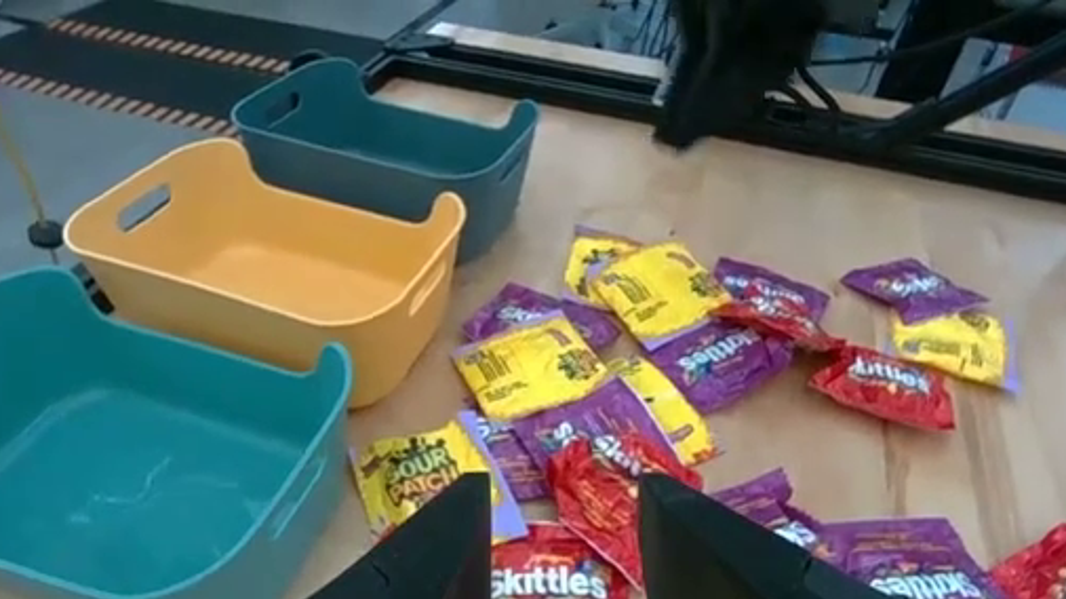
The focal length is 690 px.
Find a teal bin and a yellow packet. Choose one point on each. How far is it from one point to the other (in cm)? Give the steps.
Teal bin: pixel (102, 460), depth ≈ 35.8 cm
Yellow packet: pixel (687, 431), depth ≈ 39.1 cm
Offset in the image plane ≈ 31.7 cm
Depth offset = 39.1 − 35.8 = 3.3 cm
Distance = √(offset in the image plane² + depth offset²) = √(31.7² + 3.3²) = 31.9 cm
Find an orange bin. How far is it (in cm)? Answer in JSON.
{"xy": [243, 264], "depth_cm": 48.3}
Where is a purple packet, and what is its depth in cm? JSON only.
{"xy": [898, 283], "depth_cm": 50.3}
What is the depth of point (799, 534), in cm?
33.0
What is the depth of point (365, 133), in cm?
58.7
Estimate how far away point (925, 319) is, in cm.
47.3
